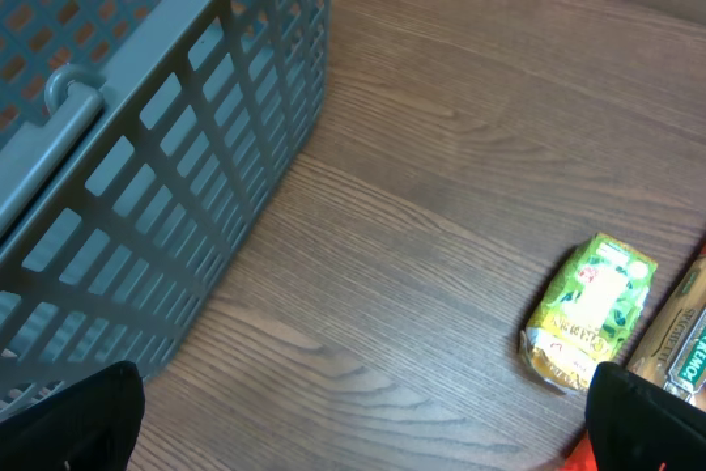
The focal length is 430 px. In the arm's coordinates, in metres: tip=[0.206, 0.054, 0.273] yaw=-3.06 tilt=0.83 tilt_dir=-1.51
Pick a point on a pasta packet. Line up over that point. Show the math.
Pasta packet: at (578, 331)
Spot straight below the gripper: (347, 399)
Gap right in the picture ≈ 0.188 m
Gap up in the picture ≈ 0.052 m
Picture right, in the arm's axes = (cos(yaw), sin(yaw)) = (cos(-3.06), sin(-3.06)) = (-0.997, -0.082)
Picture up, in the arm's axes = (-sin(yaw), cos(yaw)) = (0.082, -0.997)
Move = gap right × picture right + gap up × picture up = 0.188 × (-0.997, -0.082) + 0.052 × (0.082, -0.997) = (-0.183, -0.067) m
Goal = tip + move = (0.206, 0.054) + (-0.183, -0.067) = (0.023, -0.013) m
Length of the move = √((-0.183)² + (-0.067)²) = 0.195 m
Lined up before moving (within 0.02 m)? 0.195 ≥ 0.02, so no
